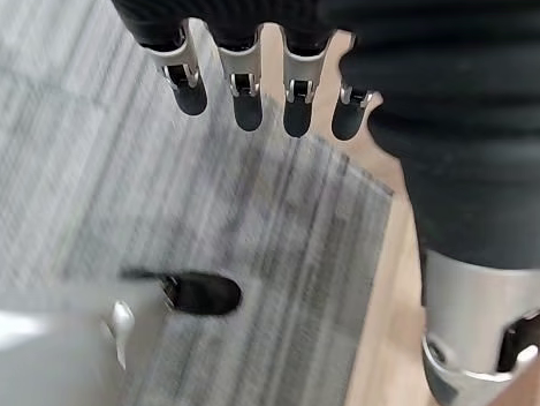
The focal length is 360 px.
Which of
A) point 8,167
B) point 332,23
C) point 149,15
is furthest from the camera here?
point 8,167

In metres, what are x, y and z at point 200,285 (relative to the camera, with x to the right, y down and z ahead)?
(-0.094, 0.112, 0.482)

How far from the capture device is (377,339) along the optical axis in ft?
1.693

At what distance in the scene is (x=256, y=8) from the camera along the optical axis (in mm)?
77

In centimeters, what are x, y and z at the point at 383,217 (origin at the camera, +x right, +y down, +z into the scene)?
(18.9, 2.4, 59.3)

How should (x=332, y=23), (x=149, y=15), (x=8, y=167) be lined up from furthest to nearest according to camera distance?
(x=8, y=167) → (x=149, y=15) → (x=332, y=23)

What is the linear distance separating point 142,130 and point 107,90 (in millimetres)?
69

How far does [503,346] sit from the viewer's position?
6.9 centimetres

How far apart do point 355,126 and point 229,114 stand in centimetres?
39.4

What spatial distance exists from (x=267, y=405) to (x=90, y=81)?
510mm

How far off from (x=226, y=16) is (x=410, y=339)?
0.532m

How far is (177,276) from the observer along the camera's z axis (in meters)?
0.475

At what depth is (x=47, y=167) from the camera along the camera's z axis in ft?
1.523

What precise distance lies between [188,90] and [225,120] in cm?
37.5

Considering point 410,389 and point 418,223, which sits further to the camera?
point 410,389

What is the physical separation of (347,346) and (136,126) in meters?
0.447

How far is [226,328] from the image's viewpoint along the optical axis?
49.8 centimetres

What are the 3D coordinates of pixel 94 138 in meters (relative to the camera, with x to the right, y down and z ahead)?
(-0.234, -0.085, 0.483)

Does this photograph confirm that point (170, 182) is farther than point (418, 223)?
Yes

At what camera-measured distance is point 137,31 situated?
103mm

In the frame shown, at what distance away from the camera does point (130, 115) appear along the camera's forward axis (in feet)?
1.634

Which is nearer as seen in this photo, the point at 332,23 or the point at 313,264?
the point at 332,23

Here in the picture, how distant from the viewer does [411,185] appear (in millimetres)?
63
